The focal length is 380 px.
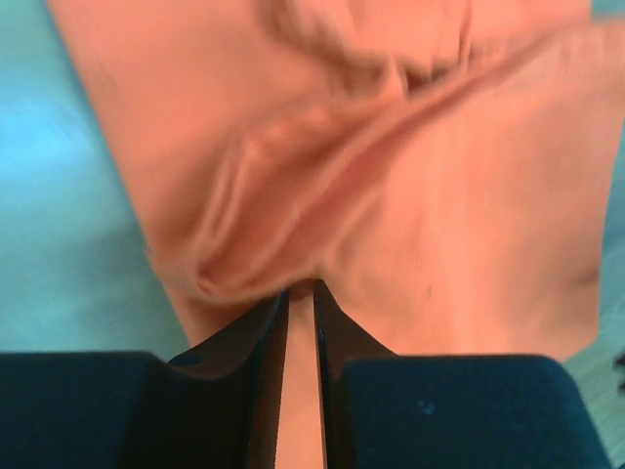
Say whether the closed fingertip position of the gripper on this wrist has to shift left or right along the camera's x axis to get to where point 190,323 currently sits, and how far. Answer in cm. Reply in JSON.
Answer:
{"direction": "left", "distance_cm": 3.9}

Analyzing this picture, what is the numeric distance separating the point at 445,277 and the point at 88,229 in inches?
5.82

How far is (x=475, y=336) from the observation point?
0.672 ft

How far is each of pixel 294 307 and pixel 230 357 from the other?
0.08m

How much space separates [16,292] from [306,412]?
0.12 m

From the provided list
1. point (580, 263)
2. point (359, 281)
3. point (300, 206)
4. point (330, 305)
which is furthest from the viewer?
point (580, 263)

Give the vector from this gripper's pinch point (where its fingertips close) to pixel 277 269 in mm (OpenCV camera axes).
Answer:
(-7, -8, -14)

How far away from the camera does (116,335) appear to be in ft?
0.46

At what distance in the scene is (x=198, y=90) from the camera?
0.397ft

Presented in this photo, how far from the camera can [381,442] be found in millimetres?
30

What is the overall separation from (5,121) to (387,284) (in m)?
0.14

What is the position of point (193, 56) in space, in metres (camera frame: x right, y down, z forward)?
(-0.038, -0.057, 0.118)

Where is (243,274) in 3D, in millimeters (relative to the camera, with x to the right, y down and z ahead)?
(-24, 12, 128)

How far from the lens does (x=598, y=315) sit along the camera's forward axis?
0.24 metres

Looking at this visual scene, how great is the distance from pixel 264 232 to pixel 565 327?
8.28 inches

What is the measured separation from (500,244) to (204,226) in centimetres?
14.7

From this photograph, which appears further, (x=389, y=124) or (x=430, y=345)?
(x=430, y=345)

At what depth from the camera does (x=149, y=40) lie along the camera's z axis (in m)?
0.11

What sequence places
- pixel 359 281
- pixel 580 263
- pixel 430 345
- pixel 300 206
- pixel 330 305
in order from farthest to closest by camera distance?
pixel 580 263 → pixel 430 345 → pixel 359 281 → pixel 300 206 → pixel 330 305

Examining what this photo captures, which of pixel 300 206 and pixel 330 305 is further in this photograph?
pixel 300 206

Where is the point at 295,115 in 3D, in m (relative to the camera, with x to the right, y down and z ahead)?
(-0.007, -0.042, 0.131)

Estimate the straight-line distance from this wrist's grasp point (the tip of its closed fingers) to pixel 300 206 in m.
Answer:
0.03

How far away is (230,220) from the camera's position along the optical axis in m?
0.13

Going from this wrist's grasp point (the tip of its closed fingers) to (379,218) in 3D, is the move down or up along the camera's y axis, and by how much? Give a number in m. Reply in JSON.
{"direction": "up", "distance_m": 0.027}

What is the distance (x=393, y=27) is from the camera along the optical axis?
0.14 meters

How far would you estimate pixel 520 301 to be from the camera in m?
0.21

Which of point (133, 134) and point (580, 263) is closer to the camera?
point (133, 134)
